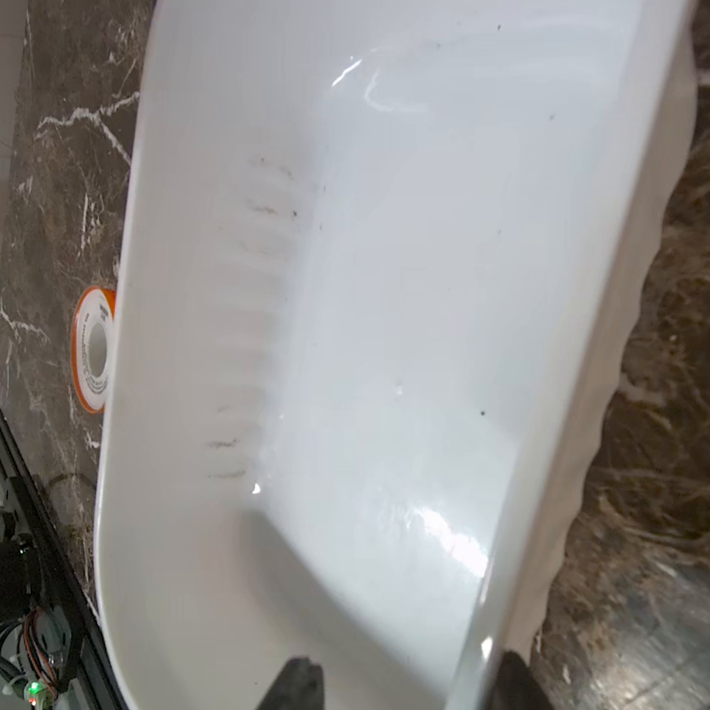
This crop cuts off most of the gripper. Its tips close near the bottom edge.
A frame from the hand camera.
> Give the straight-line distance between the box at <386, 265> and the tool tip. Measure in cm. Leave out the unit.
12.1
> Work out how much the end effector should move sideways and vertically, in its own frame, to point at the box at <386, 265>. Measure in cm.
0.6 left, then 5.0 up
